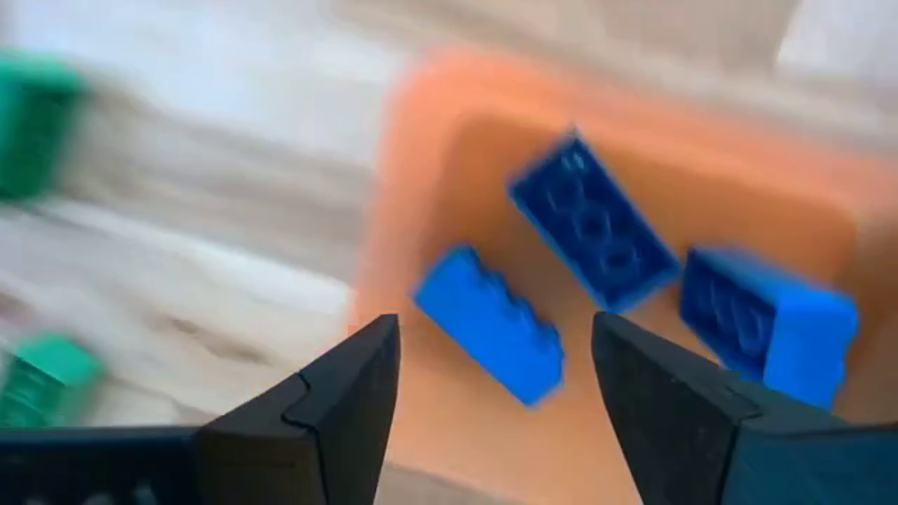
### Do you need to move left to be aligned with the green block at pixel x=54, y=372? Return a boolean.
True

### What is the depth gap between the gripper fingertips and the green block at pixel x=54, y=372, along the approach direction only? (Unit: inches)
3.4

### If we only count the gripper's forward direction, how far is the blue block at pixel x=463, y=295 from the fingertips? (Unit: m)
0.056

